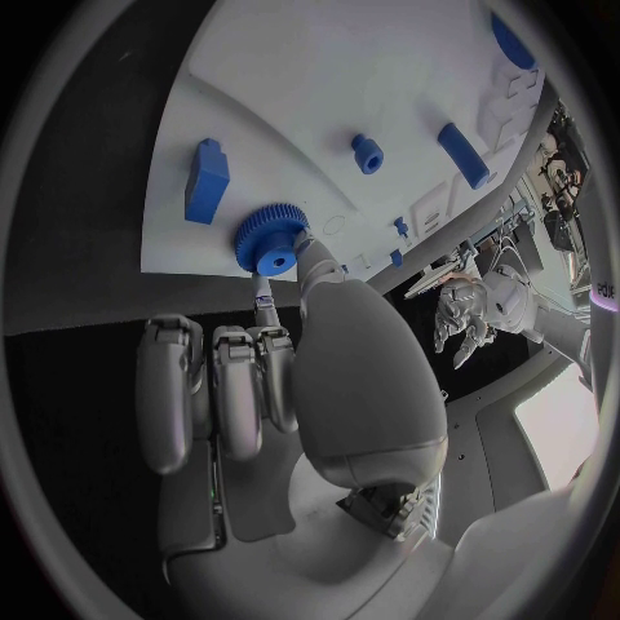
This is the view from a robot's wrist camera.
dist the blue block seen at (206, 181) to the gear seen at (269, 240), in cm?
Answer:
about 6.3 centimetres
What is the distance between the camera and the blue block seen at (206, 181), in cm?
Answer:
about 5.1 centimetres
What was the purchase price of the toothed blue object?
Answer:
The photo cannot show its price.
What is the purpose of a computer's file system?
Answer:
A file system organises how data is stored on and retrieved from a storage device.
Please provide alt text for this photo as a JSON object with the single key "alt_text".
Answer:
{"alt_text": "Wrist-camera view of a robotic hand holding a blue gear above a pale surface with other blue parts."}
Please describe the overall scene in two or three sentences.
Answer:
The view, framed by a dark circular border, shows a grey robotic hand gripping a blue gear at the edge of a pale board. Several other blue parts of various shapes rest on the board. A second robotic hand and some equipment are visible to the right.
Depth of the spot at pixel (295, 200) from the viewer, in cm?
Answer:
about 11.2 centimetres
